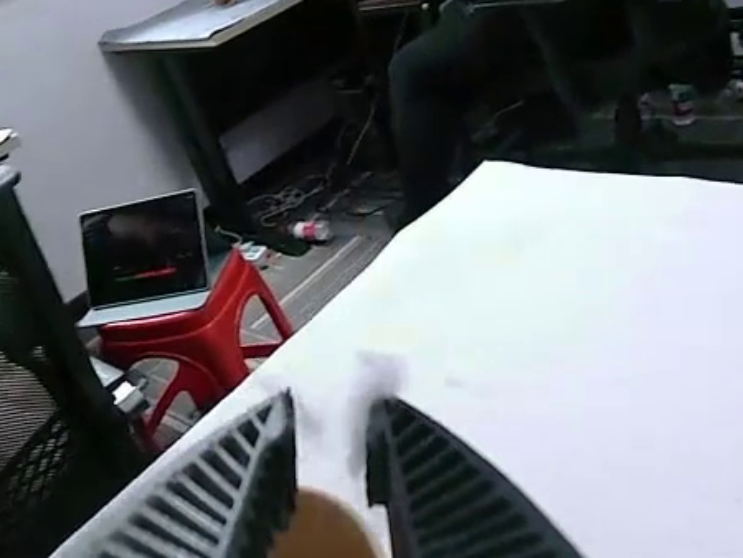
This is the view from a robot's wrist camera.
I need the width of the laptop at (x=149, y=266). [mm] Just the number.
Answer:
240
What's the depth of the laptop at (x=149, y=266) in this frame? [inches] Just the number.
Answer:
54.8
